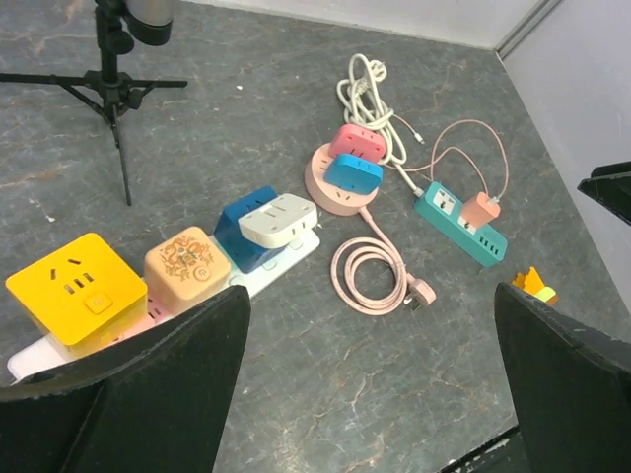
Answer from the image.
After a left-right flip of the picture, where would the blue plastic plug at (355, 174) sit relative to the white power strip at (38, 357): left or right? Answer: left
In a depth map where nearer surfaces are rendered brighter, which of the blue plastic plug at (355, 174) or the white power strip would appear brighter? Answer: the white power strip
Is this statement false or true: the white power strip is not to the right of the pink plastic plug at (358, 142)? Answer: true
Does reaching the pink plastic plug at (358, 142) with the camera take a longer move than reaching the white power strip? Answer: yes
